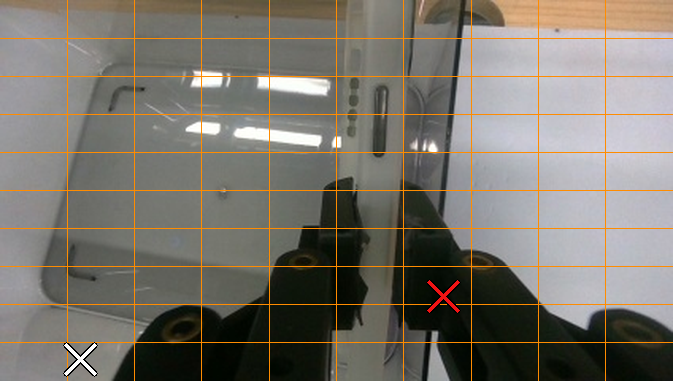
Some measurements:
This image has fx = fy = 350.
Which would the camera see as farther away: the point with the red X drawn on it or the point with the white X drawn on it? the point with the white X drawn on it
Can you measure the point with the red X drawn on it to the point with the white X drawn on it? roughly 0.233 m
